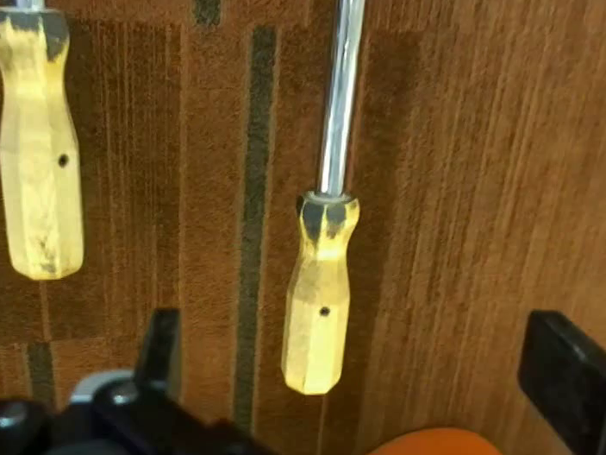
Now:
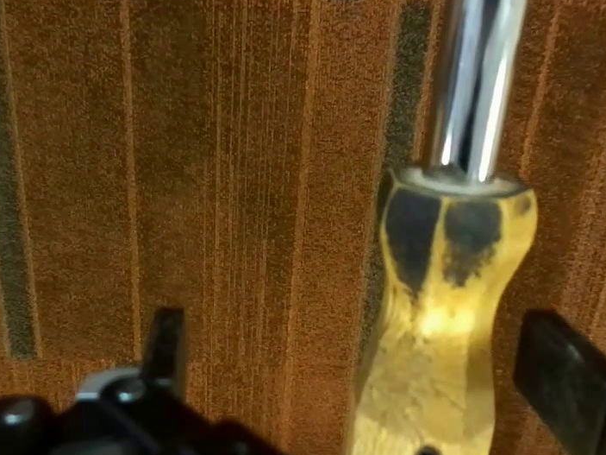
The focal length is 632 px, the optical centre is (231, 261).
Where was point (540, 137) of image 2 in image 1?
[364, 130]
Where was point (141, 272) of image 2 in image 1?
hidden
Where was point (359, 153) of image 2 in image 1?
[226, 148]
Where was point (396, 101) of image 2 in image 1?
[253, 105]
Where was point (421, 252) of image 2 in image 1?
[314, 230]
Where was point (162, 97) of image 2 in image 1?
hidden
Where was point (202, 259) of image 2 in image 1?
[100, 246]
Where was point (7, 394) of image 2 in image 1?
out of view
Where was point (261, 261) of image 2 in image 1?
[151, 243]
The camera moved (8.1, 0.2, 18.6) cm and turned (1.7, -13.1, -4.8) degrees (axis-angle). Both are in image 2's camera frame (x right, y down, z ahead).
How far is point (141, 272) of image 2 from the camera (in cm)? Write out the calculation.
In image 1: hidden, so can't triangulate
Depth ≈ 106.1 cm
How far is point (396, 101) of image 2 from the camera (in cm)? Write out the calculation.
In image 1: (253, 105)
Lens distortion: small
Corrected for the turn = (253, 105) rotated by (-1.7, 13.1, 4.8) degrees = (413, 128)
Parallax in y = 128 - 101 = 27 px
Pixels from centre = 128 - 261 = -133 px
Depth = (focal length × move down - pixels from centre × move ahead) / parallax = (632 × 0.2 - (-133) × 18.6) / 27 = (126.4 - (-2473.8)) / 27 = 2600.2 / 27 = 96.3 cm
